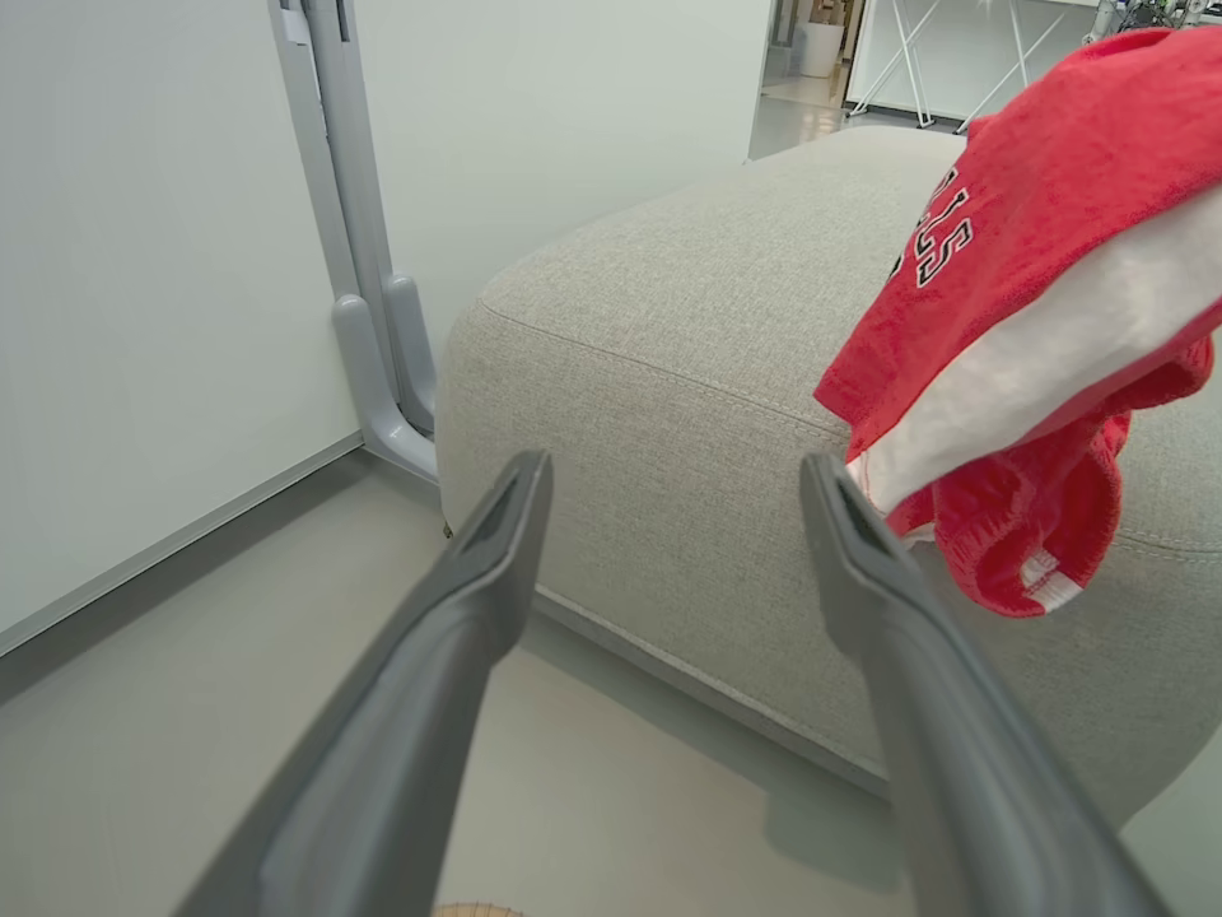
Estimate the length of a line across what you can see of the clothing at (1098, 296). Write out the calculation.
Real size ≈ 11.1 cm
Endpoints: (931, 199), (1211, 362)
Size in the image = √((1211 − 931)² + (362 − 199)²) = 324 px
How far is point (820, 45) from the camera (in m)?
3.689
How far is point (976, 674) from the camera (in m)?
0.078
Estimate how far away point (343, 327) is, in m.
0.668
